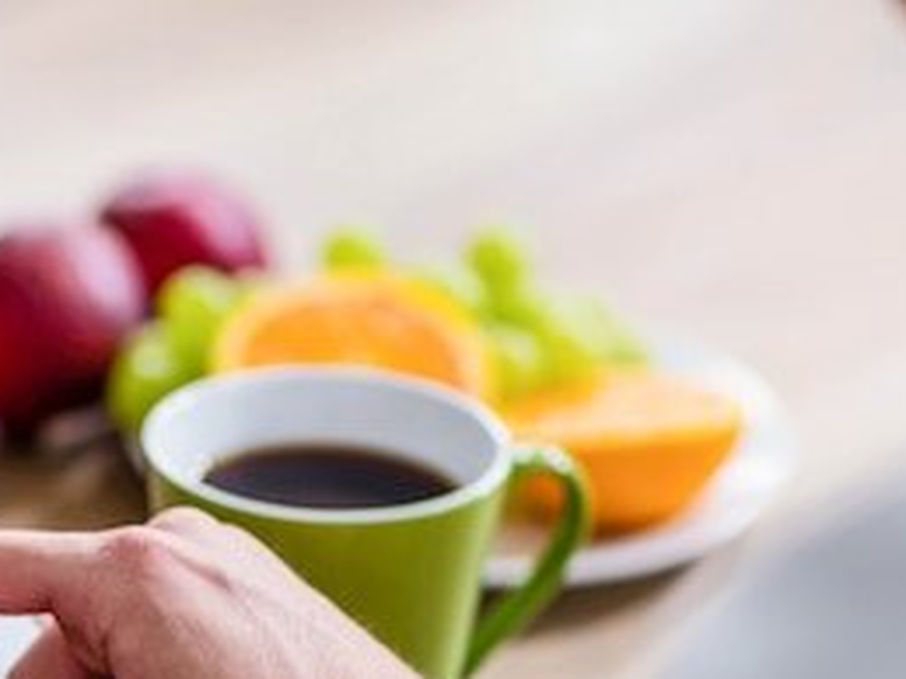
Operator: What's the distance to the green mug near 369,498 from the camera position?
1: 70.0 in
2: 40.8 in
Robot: 2
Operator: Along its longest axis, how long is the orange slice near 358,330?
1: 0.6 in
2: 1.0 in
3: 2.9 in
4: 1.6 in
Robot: 3
